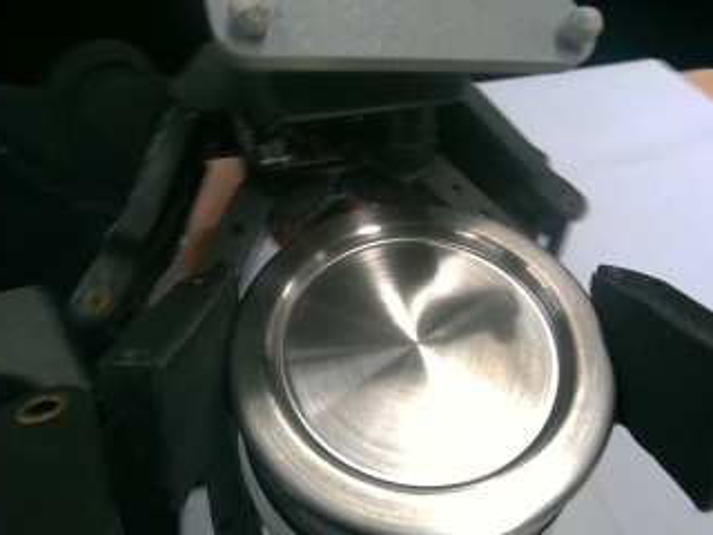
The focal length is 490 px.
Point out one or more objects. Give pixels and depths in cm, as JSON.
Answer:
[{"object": "brushed steel lid", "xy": [417, 362], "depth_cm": 7.8}]

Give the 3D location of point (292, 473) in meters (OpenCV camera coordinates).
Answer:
(-0.009, 0.029, 0.068)

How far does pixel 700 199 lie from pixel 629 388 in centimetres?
37.6

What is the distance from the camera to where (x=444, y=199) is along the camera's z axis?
123 mm

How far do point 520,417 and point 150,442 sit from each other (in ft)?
0.17

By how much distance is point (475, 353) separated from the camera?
7.9 centimetres

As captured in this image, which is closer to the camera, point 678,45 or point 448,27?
point 448,27

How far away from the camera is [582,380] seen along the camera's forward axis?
0.07 metres

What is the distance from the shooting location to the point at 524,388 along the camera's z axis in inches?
2.96

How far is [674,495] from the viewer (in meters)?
0.23

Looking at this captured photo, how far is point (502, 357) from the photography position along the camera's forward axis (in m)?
0.08

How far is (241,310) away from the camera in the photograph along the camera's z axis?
8.4 centimetres

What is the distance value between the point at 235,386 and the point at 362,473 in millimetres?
24

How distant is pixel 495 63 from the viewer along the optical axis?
0.07m

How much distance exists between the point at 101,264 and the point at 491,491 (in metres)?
0.09

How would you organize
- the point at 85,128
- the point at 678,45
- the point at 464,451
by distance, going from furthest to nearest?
1. the point at 678,45
2. the point at 85,128
3. the point at 464,451

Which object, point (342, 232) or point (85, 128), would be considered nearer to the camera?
point (342, 232)

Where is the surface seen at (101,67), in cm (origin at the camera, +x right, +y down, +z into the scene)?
(-11.4, -8.9, 21.9)
